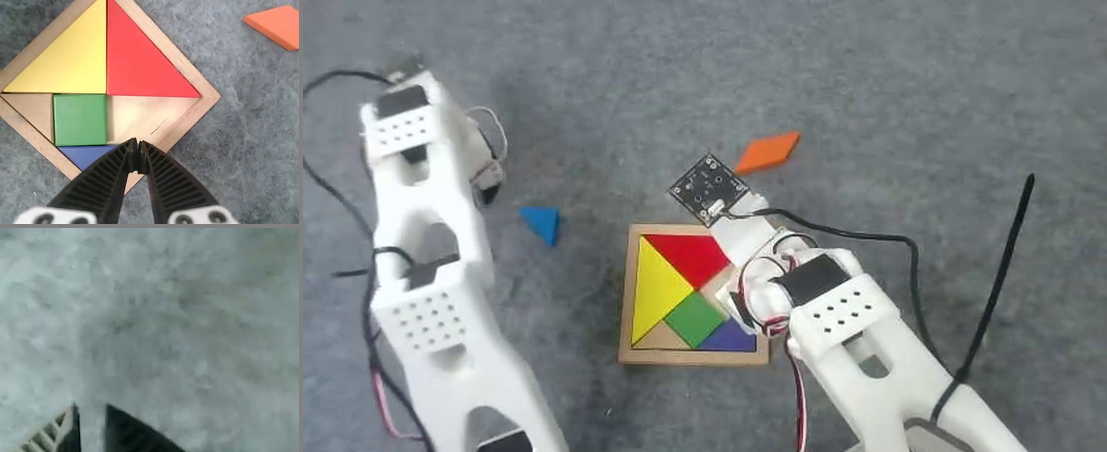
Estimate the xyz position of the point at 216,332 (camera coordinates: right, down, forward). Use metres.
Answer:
(0.018, -0.002, 0.129)

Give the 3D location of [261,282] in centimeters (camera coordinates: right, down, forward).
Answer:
(2.9, -1.5, 12.5)

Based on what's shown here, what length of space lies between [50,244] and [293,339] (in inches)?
2.75

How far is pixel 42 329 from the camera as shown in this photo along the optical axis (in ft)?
0.411

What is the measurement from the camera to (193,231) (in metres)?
0.120

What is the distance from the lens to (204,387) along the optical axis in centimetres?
13.3

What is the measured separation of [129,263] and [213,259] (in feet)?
0.071

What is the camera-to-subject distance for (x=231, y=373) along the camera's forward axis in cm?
13.2

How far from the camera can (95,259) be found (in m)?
0.121

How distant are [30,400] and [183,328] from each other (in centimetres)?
4.8

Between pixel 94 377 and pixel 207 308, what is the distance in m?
0.036

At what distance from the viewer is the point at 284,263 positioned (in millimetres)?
124

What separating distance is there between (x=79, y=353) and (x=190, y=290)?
0.035 meters

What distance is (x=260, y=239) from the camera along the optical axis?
12.2 cm

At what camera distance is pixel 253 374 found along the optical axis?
0.133m

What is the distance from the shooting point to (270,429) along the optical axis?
0.138 m

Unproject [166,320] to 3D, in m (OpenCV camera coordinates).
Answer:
(0.005, -0.005, 0.127)

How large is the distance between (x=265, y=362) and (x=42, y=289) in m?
0.064
